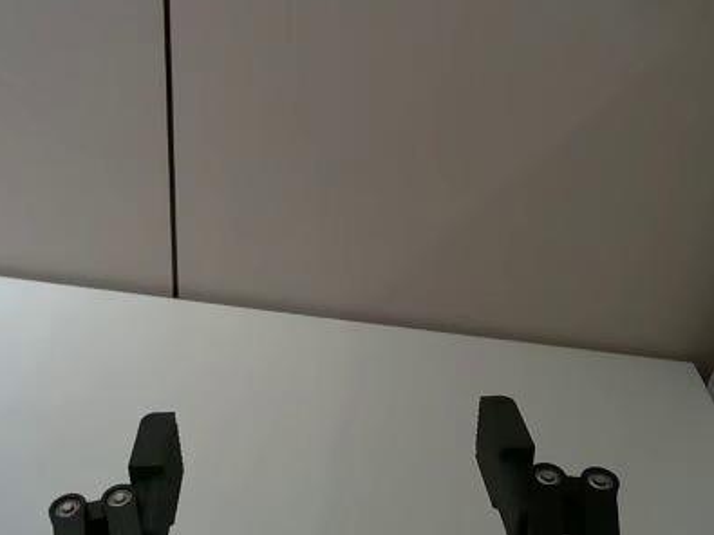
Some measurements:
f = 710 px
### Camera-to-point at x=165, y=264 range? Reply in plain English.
Somewhere near 57.7 centimetres.

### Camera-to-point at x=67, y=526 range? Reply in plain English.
Somewhere near 13.9 centimetres.

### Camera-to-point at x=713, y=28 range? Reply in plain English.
Somewhere near 45.2 centimetres.

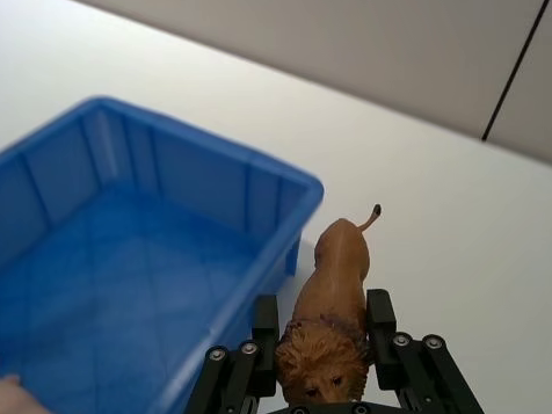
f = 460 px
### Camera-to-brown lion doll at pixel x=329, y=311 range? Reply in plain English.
Somewhere near 16.0 centimetres.

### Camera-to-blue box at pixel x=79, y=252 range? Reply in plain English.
Somewhere near 31.5 centimetres.

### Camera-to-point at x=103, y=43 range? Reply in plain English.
Somewhere near 52.4 centimetres.

